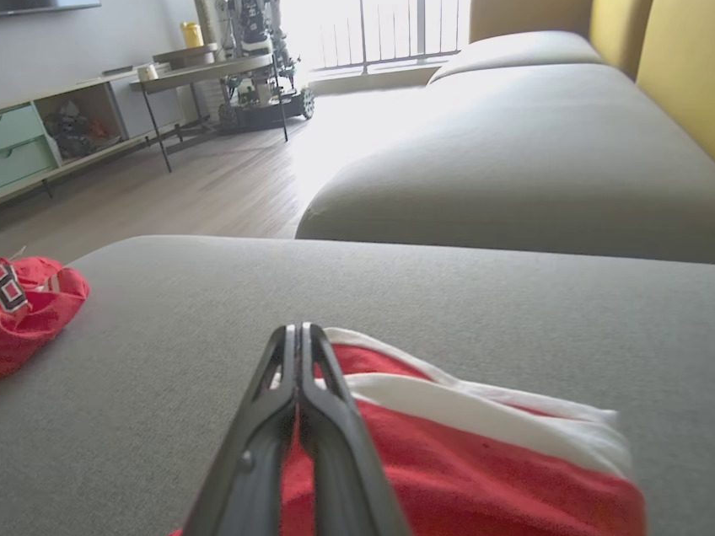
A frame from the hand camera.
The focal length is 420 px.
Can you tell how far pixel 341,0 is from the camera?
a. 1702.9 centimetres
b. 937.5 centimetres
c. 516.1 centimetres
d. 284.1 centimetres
d
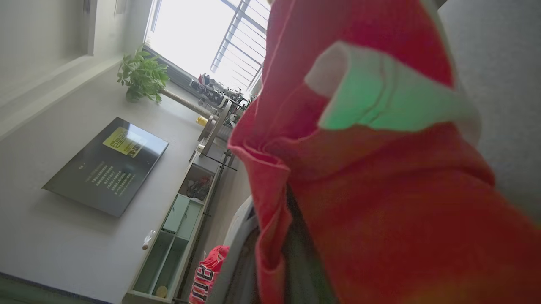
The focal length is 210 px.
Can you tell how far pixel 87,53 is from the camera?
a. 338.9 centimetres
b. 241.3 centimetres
b
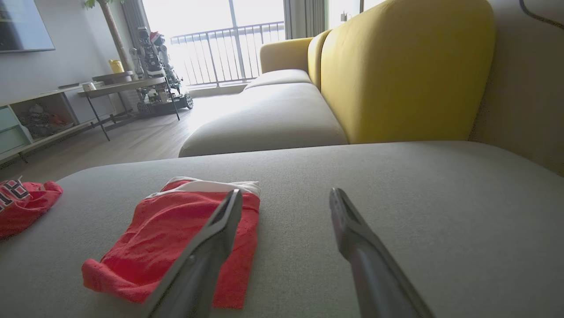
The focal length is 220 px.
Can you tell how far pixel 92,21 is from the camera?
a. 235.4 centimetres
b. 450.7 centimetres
a
